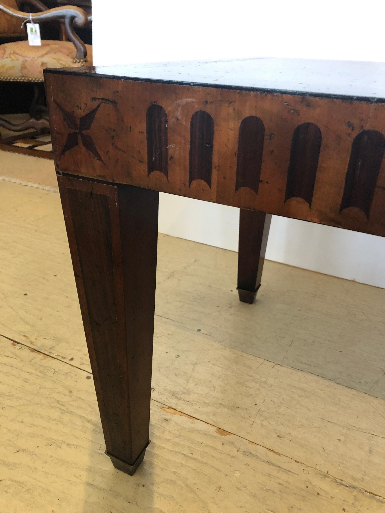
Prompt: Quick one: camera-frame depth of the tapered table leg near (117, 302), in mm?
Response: I'd estimate 613 millimetres.

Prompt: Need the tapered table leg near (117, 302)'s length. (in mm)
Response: I make the tapered table leg near (117, 302) about 315 millimetres.

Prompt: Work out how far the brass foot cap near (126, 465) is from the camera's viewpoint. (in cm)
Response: About 73.0 centimetres from the camera.

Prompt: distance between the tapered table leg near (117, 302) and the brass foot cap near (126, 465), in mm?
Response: 246 millimetres or so.

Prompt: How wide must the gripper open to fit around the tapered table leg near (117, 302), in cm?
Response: 8.0 centimetres, roughly.

